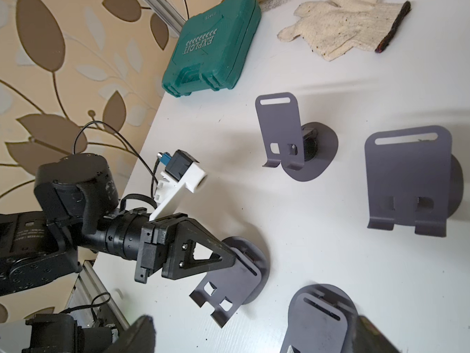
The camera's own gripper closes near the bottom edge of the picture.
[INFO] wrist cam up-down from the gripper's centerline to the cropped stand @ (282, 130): 0.03 m up
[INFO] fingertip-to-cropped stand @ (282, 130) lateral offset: 0.03 m right
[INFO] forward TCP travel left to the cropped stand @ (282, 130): 0.22 m
